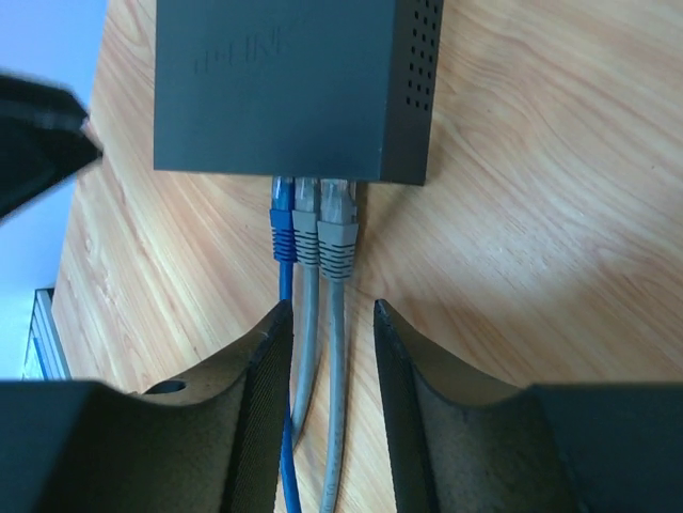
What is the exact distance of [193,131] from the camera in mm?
193

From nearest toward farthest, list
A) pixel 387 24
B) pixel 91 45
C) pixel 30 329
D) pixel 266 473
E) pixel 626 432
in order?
pixel 626 432
pixel 266 473
pixel 387 24
pixel 91 45
pixel 30 329

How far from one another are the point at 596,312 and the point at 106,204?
366mm

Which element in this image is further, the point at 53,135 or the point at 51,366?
the point at 51,366

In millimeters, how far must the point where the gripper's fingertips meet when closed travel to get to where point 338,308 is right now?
11

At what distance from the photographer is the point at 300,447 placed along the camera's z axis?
0.629ft

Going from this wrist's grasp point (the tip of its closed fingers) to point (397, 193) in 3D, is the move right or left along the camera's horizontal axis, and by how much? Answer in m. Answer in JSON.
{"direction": "right", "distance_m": 0.023}

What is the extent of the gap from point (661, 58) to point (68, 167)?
0.501 ft

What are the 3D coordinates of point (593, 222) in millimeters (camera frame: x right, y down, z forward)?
(66, -8, 106)

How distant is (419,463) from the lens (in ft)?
0.233

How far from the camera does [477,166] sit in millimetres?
126

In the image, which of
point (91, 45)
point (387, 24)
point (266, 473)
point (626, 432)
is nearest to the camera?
point (626, 432)

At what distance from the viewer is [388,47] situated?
11.7 centimetres

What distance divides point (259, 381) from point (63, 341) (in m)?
0.500

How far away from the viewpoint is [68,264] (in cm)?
44.3

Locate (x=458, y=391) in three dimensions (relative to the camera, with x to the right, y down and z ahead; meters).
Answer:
(0.021, 0.024, 0.072)

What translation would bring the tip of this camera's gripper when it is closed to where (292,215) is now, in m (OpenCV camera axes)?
(-0.016, -0.036, 0.012)

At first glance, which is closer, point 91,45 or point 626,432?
point 626,432

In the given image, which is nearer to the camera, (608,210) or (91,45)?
(608,210)

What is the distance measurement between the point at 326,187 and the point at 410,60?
1.94 inches

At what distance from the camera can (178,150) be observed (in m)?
0.204

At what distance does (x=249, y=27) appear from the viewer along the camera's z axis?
0.160m

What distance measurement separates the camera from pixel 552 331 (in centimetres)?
11.4

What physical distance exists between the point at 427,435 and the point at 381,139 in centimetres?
8.3

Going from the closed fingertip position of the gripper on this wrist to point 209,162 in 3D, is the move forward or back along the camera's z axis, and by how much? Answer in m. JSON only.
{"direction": "forward", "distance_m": 0.037}

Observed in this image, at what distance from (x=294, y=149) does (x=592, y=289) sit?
10.2 cm

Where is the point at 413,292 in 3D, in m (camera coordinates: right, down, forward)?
(0.027, 0.013, 0.145)
